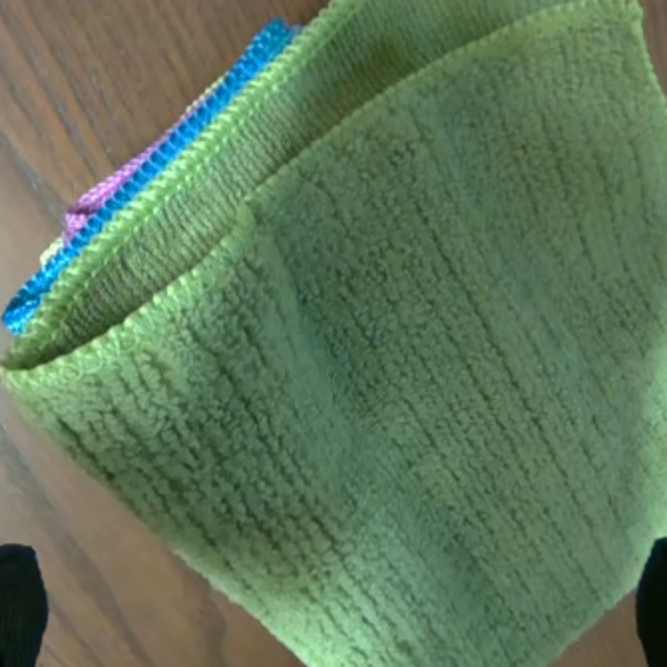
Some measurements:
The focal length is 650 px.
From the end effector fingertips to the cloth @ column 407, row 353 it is 5.5 cm.
